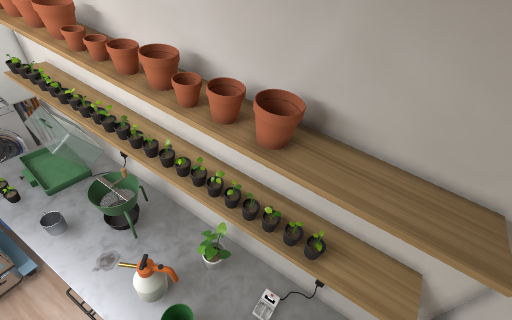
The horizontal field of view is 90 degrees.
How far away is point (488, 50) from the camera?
1.462 feet

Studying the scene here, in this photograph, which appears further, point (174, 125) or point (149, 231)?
point (149, 231)

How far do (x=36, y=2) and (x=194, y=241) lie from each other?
1.145m

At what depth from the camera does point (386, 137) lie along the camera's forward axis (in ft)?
2.049

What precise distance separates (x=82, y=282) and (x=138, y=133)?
2.355 ft

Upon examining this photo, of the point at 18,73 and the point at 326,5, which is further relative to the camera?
the point at 18,73

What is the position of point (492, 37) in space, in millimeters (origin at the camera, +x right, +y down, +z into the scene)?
(400, -207, 435)

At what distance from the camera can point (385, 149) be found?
0.642m

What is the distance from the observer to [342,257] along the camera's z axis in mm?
801

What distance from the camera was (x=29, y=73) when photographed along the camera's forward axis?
1.227 meters

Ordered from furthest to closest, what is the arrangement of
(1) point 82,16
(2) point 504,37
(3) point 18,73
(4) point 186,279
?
1. (3) point 18,73
2. (4) point 186,279
3. (1) point 82,16
4. (2) point 504,37

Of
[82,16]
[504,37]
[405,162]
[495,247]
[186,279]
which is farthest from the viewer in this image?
[186,279]

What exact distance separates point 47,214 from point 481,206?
1.672 metres

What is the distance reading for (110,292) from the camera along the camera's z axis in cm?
111.6

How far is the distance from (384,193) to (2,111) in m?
2.786

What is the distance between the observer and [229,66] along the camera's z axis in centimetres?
76.3

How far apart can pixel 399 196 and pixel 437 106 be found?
20.5 cm

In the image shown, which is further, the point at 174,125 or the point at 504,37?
the point at 174,125

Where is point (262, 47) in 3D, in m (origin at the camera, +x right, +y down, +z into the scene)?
(0.017, -0.295, 0.672)

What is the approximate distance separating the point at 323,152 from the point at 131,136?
75.2cm

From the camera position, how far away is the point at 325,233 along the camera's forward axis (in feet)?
2.806

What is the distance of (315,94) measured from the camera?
66.4 centimetres

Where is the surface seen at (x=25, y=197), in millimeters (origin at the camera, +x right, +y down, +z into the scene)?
(-1247, 203, 1389)
